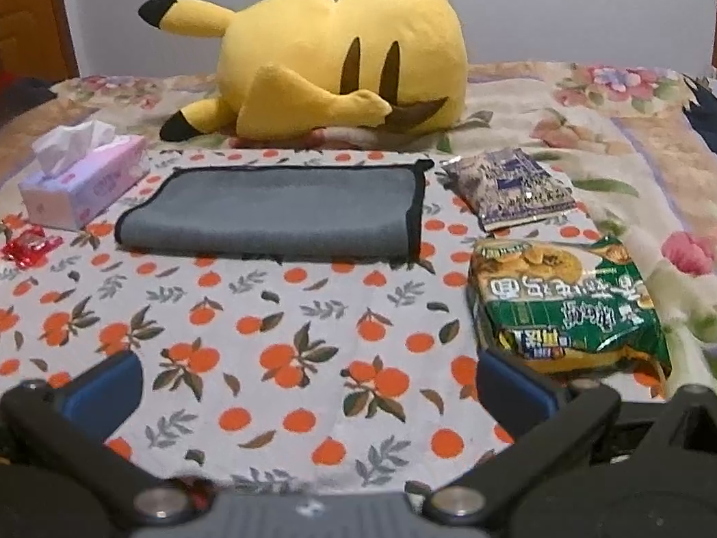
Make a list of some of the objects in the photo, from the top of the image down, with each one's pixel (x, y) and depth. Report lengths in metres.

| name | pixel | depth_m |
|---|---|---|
| pink tissue box | [72, 199] | 0.522 |
| folded gray cloth | [288, 211] | 0.512 |
| red candy packet | [27, 248] | 0.504 |
| green snack bag | [583, 309] | 0.315 |

